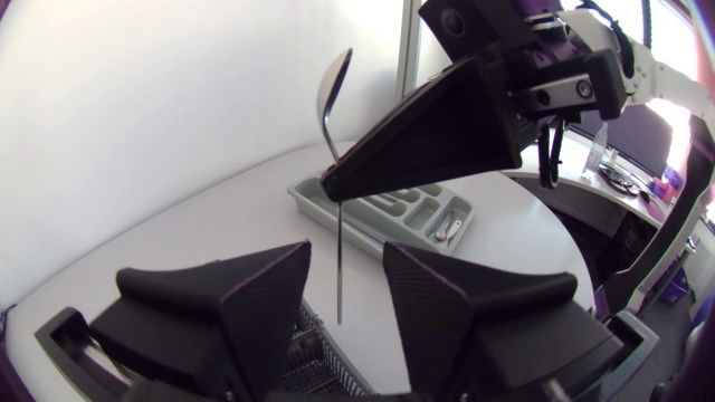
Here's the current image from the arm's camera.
Input: Point (447, 20) and point (355, 269): distance in cm? Return JSON.
Output: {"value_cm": 41.1}
Input: what's the real distance point (360, 86) to point (429, 209)
Answer in cm. Return JSON.
Output: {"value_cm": 67.0}
Input: Between point (349, 84) and point (477, 150), what's the distance in cm? Return JSON.
Output: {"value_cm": 95.1}
Input: Let me know the depth of point (429, 209). Answer in cm. Return JSON.
Output: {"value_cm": 56.4}
Input: Depth-wise, which is further back, point (447, 20) or point (355, 269)? Return JSON.
Output: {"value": "point (355, 269)"}
